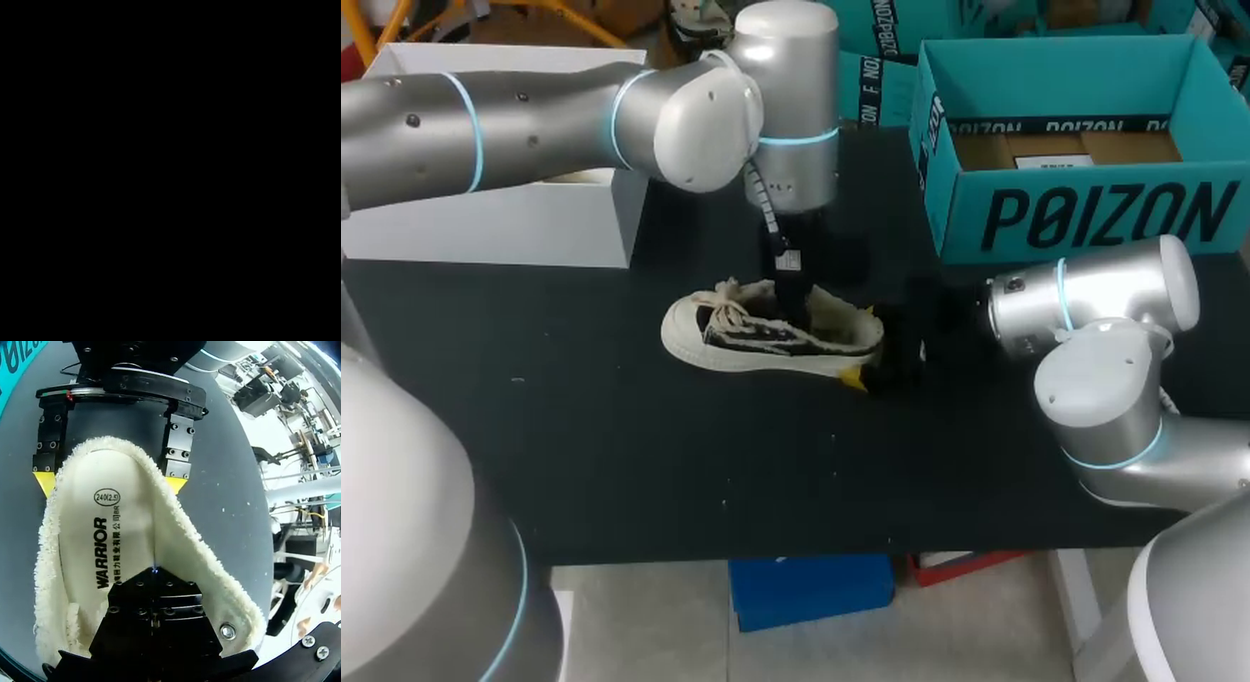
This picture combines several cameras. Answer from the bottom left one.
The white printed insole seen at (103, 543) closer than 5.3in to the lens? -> Yes.
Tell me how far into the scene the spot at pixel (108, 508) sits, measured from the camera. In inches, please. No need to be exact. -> Roughly 4in.
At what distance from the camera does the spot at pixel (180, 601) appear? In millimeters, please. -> Roughly 67mm.
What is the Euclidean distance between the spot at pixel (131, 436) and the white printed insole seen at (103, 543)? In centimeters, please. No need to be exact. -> Roughly 11cm.
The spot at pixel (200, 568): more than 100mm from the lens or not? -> No.
